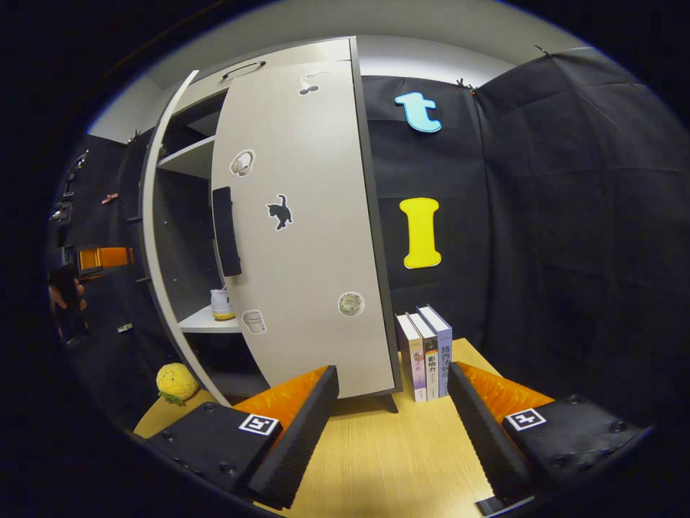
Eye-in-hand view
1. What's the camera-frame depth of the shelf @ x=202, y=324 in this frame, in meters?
About 0.428 meters from the camera.
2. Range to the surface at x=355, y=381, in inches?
Somewhere near 15.8 inches.
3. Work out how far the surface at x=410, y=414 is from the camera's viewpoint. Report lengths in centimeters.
43.4 centimeters or so.
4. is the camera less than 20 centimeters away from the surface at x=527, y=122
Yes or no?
no
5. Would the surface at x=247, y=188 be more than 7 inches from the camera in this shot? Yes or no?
yes
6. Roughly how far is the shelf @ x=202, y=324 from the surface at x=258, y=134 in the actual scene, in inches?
roughly 17.6 inches
